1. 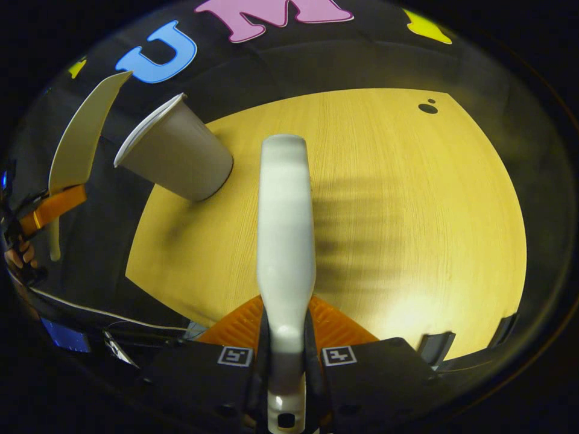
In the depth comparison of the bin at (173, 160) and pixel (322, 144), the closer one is the bin at (173, 160).
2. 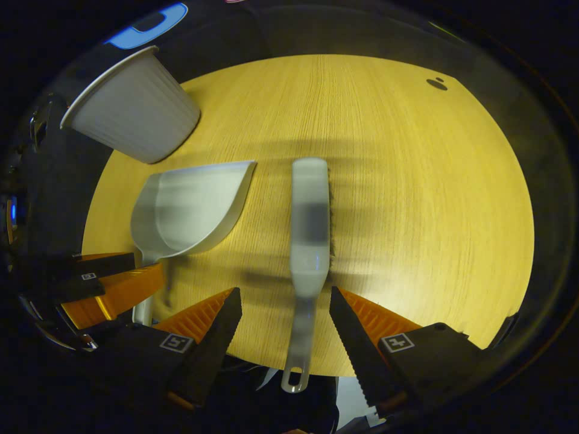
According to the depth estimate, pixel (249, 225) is 234 mm from the camera.
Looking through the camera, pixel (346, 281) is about 198 mm away.
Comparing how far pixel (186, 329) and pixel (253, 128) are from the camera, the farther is pixel (253, 128).
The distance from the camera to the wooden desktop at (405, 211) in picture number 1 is 273 mm.
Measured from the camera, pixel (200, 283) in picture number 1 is 345 mm away.
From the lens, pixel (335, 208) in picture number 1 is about 316 mm away.
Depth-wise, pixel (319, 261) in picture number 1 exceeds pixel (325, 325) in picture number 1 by 197 mm.
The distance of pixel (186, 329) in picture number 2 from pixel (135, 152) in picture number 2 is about 330 mm.
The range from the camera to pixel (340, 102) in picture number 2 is 261 mm.
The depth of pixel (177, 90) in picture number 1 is 460 mm.
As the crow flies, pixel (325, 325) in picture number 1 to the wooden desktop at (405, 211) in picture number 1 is 259 mm.
